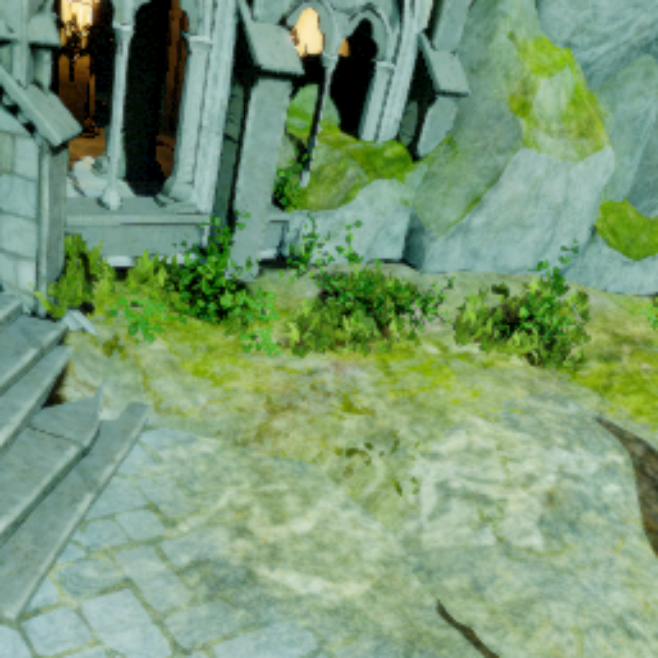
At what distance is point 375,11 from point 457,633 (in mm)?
9044

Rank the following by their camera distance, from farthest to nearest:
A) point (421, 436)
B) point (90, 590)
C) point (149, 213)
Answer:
point (149, 213) → point (421, 436) → point (90, 590)

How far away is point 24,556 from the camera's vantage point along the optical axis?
6.89 m

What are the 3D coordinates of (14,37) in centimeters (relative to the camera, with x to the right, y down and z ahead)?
(-314, -278, 887)

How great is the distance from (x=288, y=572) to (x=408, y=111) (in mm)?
8296

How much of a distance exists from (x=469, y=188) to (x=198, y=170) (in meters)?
4.13

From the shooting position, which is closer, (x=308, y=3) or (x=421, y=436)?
(x=421, y=436)

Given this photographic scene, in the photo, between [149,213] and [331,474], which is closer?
[331,474]

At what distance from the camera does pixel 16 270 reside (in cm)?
983

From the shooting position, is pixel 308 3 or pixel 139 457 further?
pixel 308 3

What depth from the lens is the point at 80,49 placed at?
51.1 ft

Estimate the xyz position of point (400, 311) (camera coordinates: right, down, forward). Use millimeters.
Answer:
(1034, -154, 12160)

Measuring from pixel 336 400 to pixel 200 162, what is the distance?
3911mm

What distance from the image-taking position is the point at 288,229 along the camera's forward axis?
41.9 feet

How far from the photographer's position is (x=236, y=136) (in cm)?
1155

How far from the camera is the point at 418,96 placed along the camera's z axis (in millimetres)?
13348

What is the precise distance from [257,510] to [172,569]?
134cm

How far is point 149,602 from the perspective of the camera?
680 centimetres

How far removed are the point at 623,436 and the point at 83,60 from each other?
37.5 feet

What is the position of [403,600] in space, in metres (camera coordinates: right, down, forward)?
(0.72, 2.64, 7.57)

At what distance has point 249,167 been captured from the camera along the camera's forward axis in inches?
454

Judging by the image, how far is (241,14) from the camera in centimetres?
1098

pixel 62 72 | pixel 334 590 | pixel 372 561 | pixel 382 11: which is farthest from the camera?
pixel 62 72
